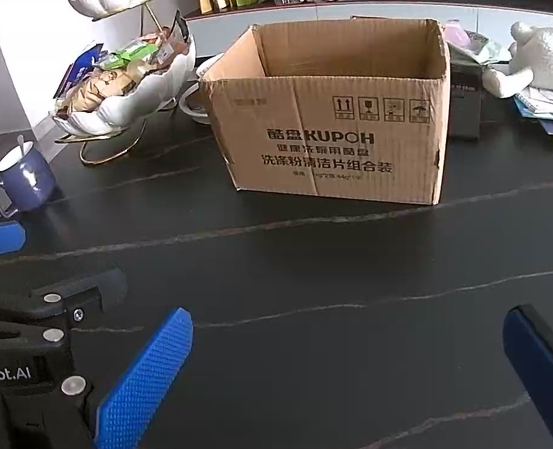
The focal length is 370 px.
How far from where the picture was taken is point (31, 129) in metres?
1.894

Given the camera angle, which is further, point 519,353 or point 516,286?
point 516,286

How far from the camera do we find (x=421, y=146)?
309 mm

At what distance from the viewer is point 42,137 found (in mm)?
1941

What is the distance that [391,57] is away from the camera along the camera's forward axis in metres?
0.381

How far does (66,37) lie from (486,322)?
106.47 inches

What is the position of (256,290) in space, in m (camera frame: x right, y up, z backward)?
(-0.019, -0.061, -0.340)

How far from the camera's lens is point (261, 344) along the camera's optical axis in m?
0.299

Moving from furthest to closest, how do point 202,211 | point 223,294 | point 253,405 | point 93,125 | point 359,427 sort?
point 93,125 > point 202,211 > point 223,294 > point 253,405 > point 359,427

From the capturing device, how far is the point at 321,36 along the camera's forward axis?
399mm

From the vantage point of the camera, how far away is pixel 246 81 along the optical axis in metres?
0.318

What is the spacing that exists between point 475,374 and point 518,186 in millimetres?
235

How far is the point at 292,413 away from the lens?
0.251 meters

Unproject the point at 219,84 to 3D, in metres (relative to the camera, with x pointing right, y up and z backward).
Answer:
(-0.058, 0.130, -0.331)

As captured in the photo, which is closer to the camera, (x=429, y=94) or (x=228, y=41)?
(x=429, y=94)

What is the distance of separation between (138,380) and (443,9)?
4.937ft

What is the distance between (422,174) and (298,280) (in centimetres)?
15.5

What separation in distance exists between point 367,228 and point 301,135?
114 mm

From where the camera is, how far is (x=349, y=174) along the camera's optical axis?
36.8 centimetres

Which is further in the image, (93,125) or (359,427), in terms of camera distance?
(93,125)

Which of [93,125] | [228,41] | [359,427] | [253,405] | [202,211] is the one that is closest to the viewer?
[359,427]

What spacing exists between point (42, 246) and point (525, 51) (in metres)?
0.772

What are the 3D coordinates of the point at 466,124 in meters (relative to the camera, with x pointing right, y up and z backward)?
(0.247, 0.132, -0.430)
